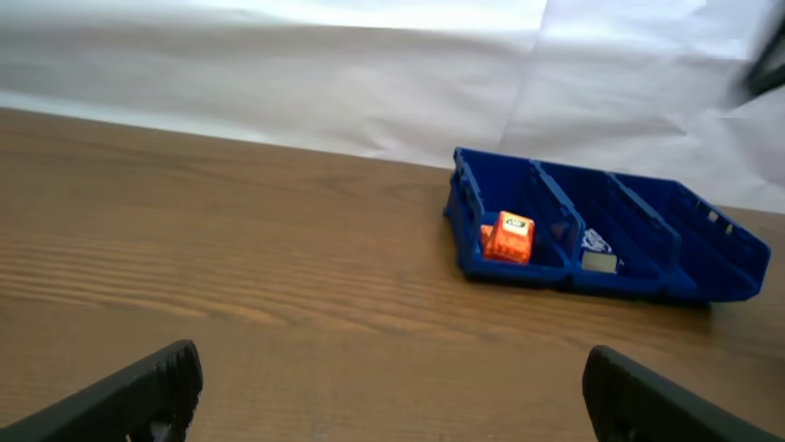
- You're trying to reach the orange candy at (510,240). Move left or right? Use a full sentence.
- In this image, the orange candy at (510,240) sits on the gripper's right.
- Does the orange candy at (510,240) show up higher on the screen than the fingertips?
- Yes.
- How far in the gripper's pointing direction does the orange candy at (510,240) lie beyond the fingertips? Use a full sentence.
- Projected onto the approach axis, the distance from the fingertips to the orange candy at (510,240) comes to 27.8 cm.
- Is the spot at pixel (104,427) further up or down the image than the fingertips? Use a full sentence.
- In the image, the spot at pixel (104,427) appears further down.
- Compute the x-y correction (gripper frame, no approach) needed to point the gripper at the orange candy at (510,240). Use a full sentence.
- The in-plane displacement from the gripper axis to the orange candy at (510,240) amounts to 10.7 cm right and 11.6 cm down.
